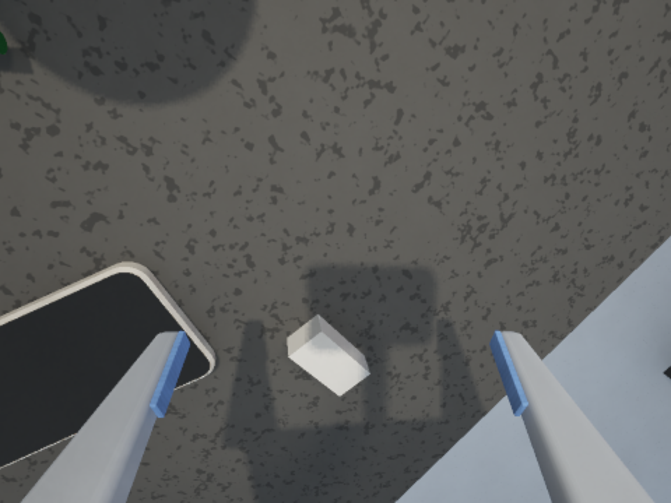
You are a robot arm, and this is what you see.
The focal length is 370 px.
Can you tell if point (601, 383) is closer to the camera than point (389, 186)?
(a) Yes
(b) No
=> b
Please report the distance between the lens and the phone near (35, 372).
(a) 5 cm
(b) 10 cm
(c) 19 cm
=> c
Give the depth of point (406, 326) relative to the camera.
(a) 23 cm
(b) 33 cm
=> a
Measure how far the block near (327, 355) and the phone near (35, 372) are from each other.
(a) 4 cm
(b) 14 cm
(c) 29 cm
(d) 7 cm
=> b
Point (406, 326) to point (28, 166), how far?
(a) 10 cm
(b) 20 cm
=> b
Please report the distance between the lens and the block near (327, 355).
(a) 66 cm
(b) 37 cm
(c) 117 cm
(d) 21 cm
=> d
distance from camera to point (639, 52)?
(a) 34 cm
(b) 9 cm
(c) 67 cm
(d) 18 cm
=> d
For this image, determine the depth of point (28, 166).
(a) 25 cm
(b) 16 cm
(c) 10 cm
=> b
